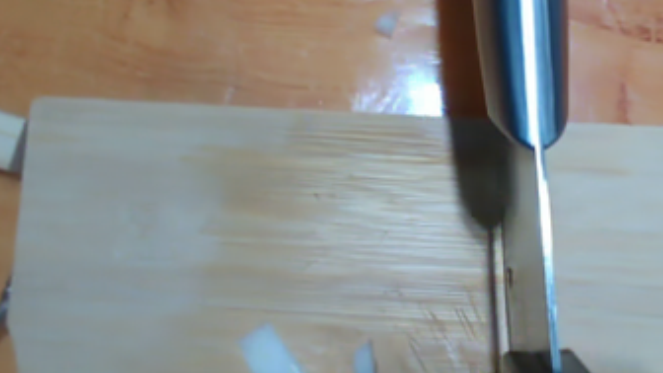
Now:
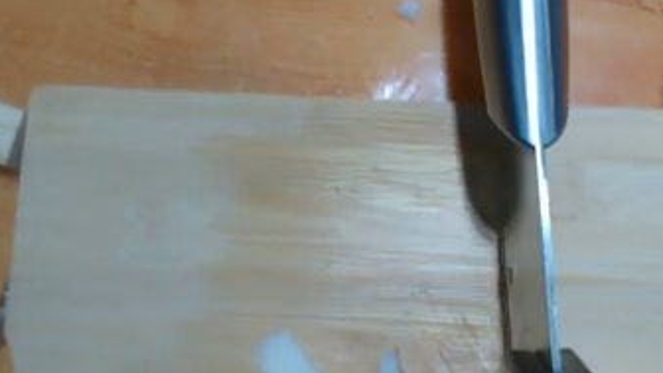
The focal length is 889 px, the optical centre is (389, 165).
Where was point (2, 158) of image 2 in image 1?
[5, 164]
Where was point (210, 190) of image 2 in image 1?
[198, 194]
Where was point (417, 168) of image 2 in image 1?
[390, 177]
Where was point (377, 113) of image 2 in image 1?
[355, 125]
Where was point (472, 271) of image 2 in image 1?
[442, 271]
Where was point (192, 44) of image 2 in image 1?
[182, 55]
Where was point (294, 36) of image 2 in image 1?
[278, 49]
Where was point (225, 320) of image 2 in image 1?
[212, 315]
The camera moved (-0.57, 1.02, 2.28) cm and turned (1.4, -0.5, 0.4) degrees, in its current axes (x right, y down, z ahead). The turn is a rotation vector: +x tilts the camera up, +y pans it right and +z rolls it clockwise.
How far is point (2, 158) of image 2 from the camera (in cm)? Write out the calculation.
Same point in image 1: (5, 164)
Lens distortion: small
Without the rotation = (5, 164) rotated by (-1.4, 0.5, -0.4) degrees = (14, 188)
Shift in y = 188 - 158 = 30 px
Pixels from centre = 188 - 165 = 23 px
Depth = (focal length × move down - pixels from centre × move ahead) / shift = (889 × 1.02 - 23 × 2.28) / 30 = (906.78 - 52.44) / 30 = 854.34 / 30 = 28.5 cm
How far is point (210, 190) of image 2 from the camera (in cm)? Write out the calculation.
Same point in image 1: (198, 194)
Lens distortion: small
Without the rotation = (198, 194) rotated by (-1.4, 0.5, -0.4) degrees = (206, 217)
Shift in y = 217 - 190 = 27 px
Pixels from centre = 217 - 165 = 52 px
Depth = (focal length × move down - pixels from centre × move ahead) / shift = (889 × 1.02 - 52 × 2.28) / 27 = (906.78 - 118.56) / 27 = 788.22 / 27 = 29.2 cm
